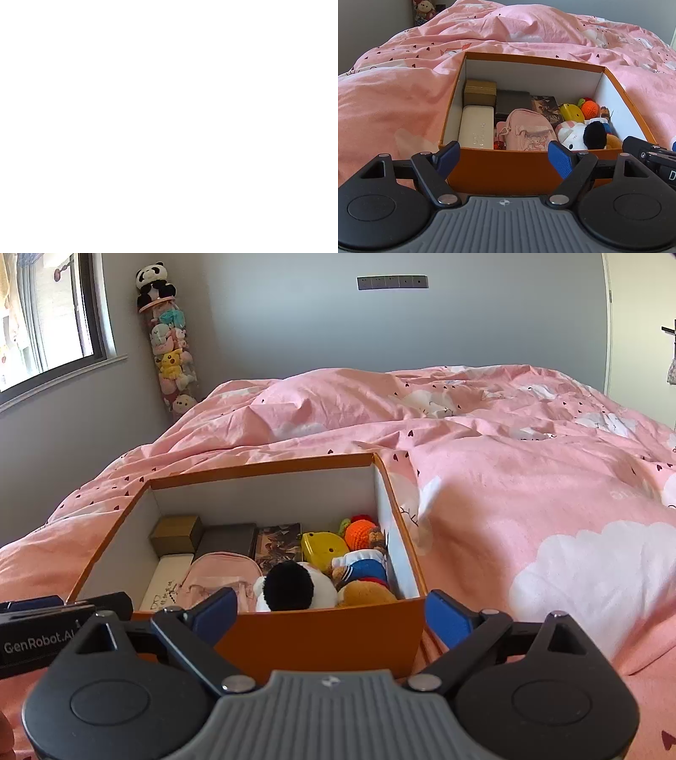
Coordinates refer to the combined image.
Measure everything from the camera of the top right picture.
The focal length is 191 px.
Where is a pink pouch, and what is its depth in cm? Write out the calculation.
Location: (529, 132)
Edges: (503, 129), (554, 131)
Size in pixels = sqrt((554 - 503)^2 + (131 - 129)^2) = 51 px
True size: about 8.0 cm
Depth = focal length * true size / size in pixels = 191 * 8.0 / 51 = 30.0 cm
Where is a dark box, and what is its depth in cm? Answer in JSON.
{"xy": [512, 103], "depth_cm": 36.6}
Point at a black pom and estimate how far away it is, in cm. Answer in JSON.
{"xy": [585, 135], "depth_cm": 23.7}
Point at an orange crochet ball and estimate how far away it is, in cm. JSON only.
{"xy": [592, 109], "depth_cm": 36.7}
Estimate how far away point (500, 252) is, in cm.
3.8
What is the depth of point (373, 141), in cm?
18.3
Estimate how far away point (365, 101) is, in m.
0.21
